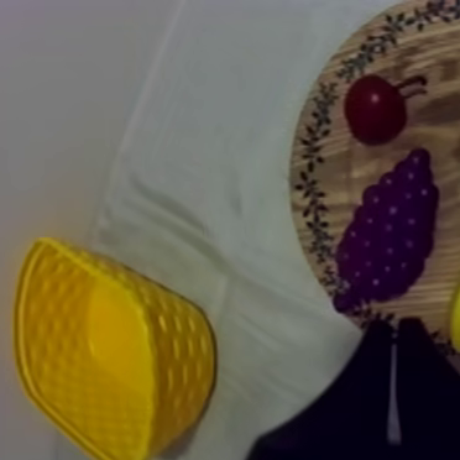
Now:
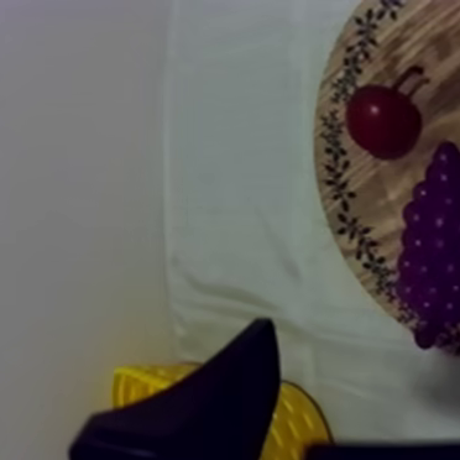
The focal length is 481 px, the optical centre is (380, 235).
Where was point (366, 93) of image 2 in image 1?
[374, 82]
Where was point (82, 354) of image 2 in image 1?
[10, 212]
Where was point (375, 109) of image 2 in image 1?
[375, 98]
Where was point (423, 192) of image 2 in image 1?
[389, 181]
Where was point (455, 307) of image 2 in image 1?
[380, 285]
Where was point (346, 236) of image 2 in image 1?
[301, 193]
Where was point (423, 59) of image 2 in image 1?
[428, 73]
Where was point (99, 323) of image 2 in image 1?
[36, 188]
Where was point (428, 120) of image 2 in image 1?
[411, 124]
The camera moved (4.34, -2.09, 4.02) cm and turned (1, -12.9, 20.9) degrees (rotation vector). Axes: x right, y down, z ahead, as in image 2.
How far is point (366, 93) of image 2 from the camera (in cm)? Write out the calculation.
In image 1: (374, 82)
Lens distortion: too large to triangulate
Estimated depth ~ 32.6 cm
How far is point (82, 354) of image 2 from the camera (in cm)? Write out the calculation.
In image 1: (10, 212)
Lens distortion: too large to triangulate
Estimated depth ~ 43.8 cm
